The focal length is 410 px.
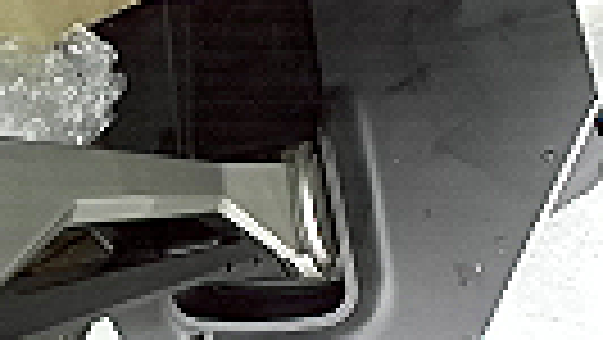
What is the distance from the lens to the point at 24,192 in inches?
5.63

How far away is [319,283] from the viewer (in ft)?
1.27

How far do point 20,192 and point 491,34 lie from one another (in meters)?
0.38

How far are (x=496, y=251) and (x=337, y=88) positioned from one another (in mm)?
208

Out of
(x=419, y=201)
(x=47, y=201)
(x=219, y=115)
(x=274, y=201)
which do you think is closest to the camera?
(x=47, y=201)

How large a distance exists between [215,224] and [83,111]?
5.65 inches

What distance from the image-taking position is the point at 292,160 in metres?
0.34

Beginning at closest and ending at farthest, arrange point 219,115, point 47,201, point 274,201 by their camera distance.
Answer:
1. point 47,201
2. point 274,201
3. point 219,115

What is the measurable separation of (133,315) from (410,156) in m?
0.37

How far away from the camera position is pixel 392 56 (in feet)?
1.30

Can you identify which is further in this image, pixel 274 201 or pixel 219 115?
pixel 219 115

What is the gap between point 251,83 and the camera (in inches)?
17.61

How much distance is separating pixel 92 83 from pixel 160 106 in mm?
149

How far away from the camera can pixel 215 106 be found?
0.47 metres

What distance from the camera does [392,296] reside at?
0.39 metres

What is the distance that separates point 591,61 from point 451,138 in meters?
0.12

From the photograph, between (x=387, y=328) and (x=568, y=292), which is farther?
(x=568, y=292)

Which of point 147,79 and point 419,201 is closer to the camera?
point 419,201

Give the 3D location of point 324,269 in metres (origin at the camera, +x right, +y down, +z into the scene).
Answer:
(0.020, 0.089, 0.368)

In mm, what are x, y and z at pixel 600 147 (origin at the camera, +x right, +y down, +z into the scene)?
(263, -20, 370)

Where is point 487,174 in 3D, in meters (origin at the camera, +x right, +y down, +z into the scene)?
(0.164, 0.004, 0.369)

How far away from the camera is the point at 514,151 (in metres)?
0.36

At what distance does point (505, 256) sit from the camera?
0.36 meters
